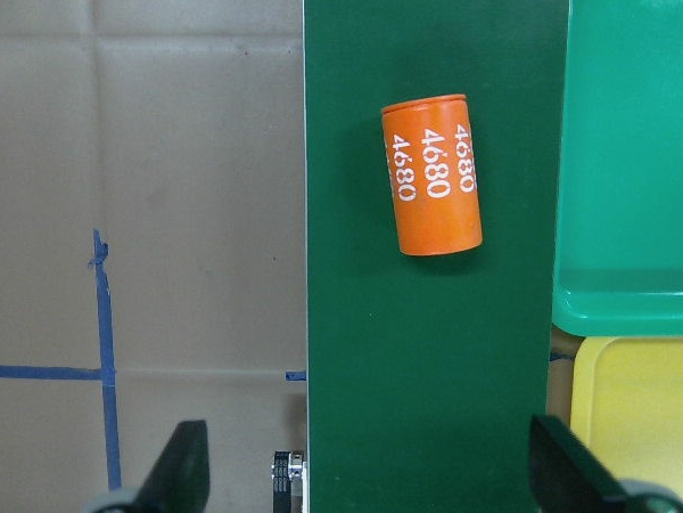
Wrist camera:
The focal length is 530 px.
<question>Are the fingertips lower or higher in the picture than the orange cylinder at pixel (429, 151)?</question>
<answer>lower</answer>
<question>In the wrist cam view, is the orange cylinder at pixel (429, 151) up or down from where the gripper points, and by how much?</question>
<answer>up 9.4 cm</answer>
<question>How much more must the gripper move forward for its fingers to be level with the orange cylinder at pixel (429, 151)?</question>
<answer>roughly 12.3 cm</answer>
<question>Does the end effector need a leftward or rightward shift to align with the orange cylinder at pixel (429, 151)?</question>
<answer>right</answer>
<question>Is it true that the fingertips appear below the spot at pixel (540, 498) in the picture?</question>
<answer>no</answer>
